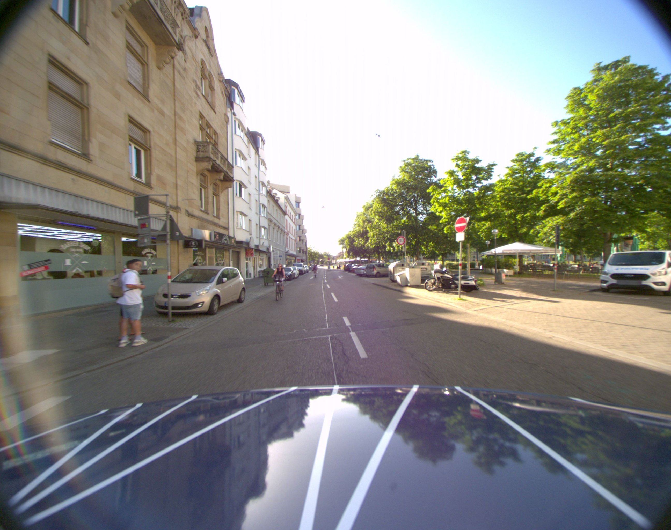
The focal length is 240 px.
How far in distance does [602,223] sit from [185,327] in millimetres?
23878

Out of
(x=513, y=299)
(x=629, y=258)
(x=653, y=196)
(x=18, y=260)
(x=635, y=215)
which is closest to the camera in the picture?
(x=18, y=260)

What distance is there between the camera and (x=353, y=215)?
69256 millimetres

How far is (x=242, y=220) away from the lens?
2196cm

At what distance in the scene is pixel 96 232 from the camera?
819cm

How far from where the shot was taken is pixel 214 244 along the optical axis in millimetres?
14742

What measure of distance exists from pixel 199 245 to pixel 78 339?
26.3 ft

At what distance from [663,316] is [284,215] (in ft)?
149

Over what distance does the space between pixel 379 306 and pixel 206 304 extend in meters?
5.90

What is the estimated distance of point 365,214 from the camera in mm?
36992

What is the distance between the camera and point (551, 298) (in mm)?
9426

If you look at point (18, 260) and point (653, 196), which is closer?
point (18, 260)

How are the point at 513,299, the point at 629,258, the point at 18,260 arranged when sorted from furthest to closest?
the point at 629,258, the point at 513,299, the point at 18,260

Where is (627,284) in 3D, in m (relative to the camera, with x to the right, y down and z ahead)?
(12.60, 0.74, 10.22)

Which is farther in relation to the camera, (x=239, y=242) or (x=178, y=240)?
(x=239, y=242)

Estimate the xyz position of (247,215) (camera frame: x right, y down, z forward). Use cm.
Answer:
(-852, -499, 2239)

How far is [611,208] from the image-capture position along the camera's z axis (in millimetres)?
15814

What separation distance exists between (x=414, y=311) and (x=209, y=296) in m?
6.63

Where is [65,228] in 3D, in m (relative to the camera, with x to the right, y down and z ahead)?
(-8.24, -1.19, 7.15)

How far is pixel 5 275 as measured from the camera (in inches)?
229

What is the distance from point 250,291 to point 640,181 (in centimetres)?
2615

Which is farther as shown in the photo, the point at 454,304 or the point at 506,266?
the point at 506,266

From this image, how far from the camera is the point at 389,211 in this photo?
2173 centimetres
